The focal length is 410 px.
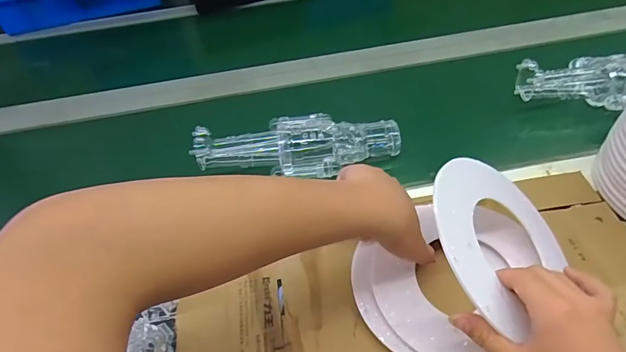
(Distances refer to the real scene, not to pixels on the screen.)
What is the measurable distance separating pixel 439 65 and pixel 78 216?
28.14 inches

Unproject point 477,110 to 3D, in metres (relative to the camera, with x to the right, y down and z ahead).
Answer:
(0.325, -0.128, 0.801)

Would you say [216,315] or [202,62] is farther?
[202,62]

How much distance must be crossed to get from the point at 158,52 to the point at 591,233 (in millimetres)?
1120

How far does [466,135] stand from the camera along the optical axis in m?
0.83

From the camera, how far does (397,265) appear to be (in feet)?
1.47

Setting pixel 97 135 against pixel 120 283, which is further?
pixel 97 135

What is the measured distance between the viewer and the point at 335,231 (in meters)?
0.30

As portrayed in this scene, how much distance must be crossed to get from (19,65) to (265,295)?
0.95 metres

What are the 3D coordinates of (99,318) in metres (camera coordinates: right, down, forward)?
(-0.095, 0.064, 0.182)

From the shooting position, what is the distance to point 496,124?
2.619 ft

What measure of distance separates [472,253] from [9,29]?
1140 mm

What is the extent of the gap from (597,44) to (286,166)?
0.56 metres

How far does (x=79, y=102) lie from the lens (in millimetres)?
935

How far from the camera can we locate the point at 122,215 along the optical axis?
0.21 meters

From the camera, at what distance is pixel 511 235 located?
0.46 metres

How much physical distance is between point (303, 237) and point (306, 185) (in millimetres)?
39

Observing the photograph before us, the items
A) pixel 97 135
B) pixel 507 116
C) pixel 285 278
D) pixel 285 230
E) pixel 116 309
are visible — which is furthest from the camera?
pixel 507 116

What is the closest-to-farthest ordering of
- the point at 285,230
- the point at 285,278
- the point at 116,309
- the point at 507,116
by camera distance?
the point at 116,309 < the point at 285,230 < the point at 285,278 < the point at 507,116

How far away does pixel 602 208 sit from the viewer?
1.682 ft

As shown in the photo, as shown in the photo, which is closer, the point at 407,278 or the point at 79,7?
the point at 407,278

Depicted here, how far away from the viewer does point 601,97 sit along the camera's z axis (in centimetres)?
65.0

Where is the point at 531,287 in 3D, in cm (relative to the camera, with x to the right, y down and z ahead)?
(17.3, 8.8, 32.2)
